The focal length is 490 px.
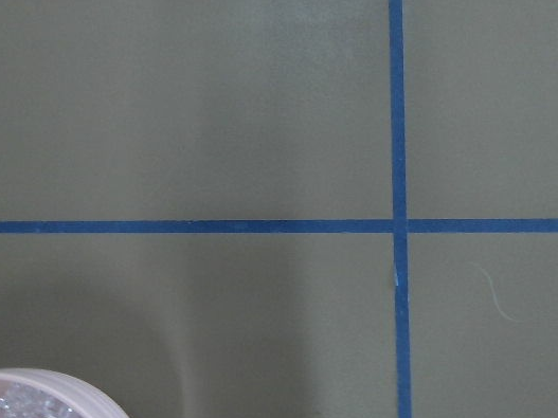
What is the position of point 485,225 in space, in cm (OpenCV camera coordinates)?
(15.2, 1.2, 36.7)

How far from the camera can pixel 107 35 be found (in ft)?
1.309

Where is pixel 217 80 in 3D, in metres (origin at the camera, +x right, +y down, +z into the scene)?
(-0.049, -0.103, 0.389)

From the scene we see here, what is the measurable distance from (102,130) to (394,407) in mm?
313

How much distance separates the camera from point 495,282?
365 mm

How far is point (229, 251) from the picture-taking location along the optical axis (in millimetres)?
384

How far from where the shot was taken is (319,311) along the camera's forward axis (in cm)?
37.6

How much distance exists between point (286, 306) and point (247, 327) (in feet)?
0.113

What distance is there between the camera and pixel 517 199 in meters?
0.365

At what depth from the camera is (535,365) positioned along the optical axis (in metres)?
0.361

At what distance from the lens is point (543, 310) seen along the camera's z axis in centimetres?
36.1

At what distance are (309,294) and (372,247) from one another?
0.060m

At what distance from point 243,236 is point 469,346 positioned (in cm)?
18.5

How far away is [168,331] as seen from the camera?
38.6cm

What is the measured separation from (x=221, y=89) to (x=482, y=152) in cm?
20.5

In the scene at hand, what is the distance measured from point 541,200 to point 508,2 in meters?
0.151

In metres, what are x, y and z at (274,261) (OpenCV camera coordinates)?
(-0.003, 0.041, 0.380)

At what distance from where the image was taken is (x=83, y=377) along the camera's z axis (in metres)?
0.391
